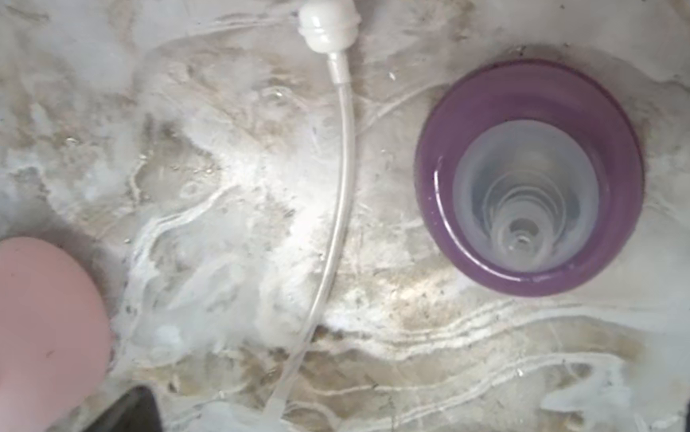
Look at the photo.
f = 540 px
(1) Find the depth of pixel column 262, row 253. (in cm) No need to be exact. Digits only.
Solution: 20
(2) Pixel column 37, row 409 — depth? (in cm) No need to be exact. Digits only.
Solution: 22
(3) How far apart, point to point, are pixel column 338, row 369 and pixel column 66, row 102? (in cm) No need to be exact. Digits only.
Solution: 14
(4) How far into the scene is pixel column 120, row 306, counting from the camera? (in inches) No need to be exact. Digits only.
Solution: 9
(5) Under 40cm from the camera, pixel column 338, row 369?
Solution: yep
